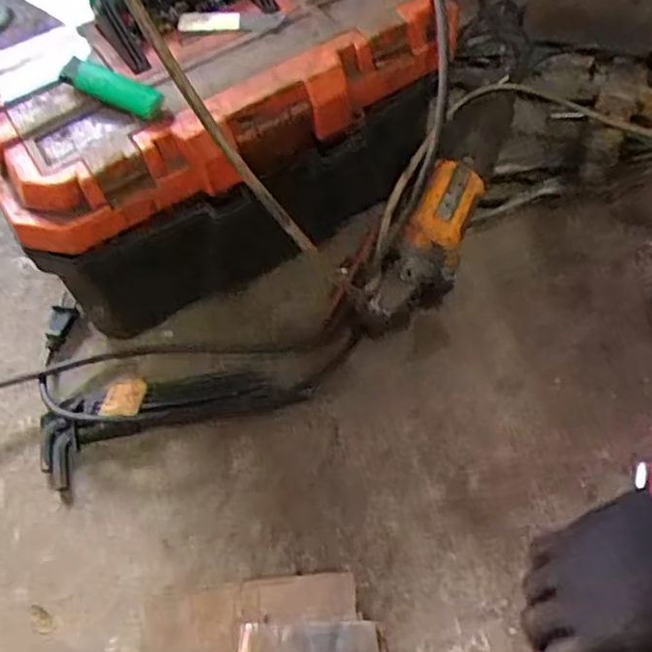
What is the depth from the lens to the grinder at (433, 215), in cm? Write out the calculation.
Edge pixels: (500, 92), (393, 327)
Actual span parallel to the image plane ≈ 23.9 cm
Span in the image = √((500 − 393)² + (327 − 92)²) = 258 px
Focal length ≈ 720 px
Depth = focal length × actual span ÷ span in the image = 720 × 23.9 ÷ 258 = 66.7 cm
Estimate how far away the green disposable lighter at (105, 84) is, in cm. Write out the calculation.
Edge pixels: (63, 67), (161, 110)
Actual span parallel to the image plane ≈ 7.8 cm
Span in the image = √((161 − 63)² + (110 − 67)²) = 107 px
Depth = focal length × actual span ÷ span in the image = 720 × 7.8 ÷ 107 = 52.5 cm
